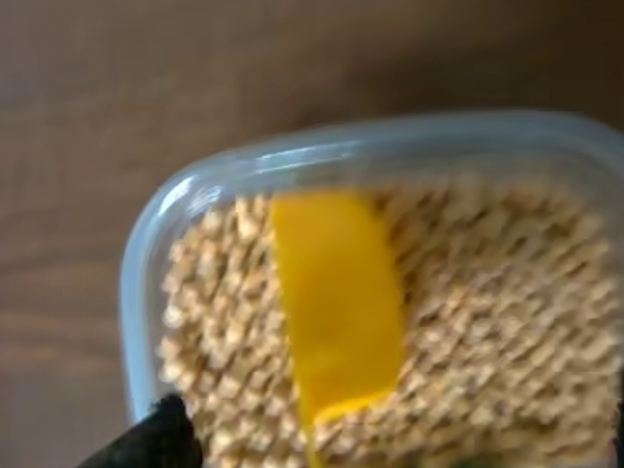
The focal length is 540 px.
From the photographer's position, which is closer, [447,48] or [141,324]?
[141,324]

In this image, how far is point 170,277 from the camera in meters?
0.17

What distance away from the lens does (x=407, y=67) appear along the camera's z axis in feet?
0.70

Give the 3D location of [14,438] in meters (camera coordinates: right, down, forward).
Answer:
(-0.144, 0.100, 0.283)

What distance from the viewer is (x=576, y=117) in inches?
7.48

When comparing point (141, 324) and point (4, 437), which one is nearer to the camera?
point (141, 324)

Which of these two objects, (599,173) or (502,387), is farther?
(502,387)

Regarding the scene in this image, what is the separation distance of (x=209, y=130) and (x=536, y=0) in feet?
0.47

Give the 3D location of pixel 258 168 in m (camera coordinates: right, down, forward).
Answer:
(-0.015, -0.019, 0.162)

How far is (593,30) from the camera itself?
7.38 inches

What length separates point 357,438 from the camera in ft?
0.54

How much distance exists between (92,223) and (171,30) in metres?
0.10

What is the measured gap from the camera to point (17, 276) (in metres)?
0.28

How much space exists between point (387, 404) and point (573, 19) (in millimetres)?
155

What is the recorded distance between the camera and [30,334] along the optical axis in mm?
278

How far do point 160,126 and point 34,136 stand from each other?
0.07 metres

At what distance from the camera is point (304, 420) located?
6.26 inches
